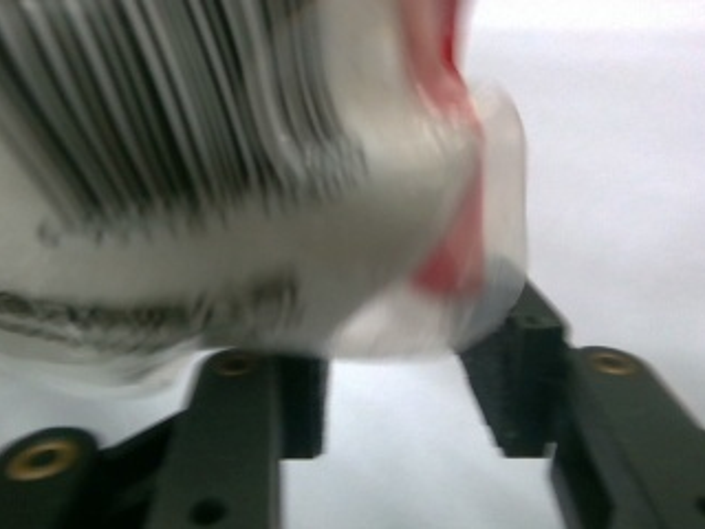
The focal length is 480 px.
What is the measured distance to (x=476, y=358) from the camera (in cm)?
8.7

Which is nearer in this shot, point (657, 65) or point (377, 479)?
point (377, 479)

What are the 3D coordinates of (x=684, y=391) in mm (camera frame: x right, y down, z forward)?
(100, 38, 142)

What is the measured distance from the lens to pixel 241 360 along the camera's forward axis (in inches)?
2.93

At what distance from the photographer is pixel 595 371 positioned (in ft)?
0.224

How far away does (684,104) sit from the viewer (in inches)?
8.63

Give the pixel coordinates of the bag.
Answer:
(199, 186)

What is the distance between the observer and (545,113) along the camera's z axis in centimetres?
24.7

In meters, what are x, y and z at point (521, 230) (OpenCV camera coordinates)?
(0.072, -0.014, 0.203)

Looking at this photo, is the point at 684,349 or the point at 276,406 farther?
the point at 684,349

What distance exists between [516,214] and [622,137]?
65mm

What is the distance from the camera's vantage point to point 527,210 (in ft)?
0.684

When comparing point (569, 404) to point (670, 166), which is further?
point (670, 166)

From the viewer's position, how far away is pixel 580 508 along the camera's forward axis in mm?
66

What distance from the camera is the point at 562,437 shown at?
0.073 meters

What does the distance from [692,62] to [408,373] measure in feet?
0.703

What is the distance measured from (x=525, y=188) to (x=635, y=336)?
85 millimetres

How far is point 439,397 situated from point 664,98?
0.183 m
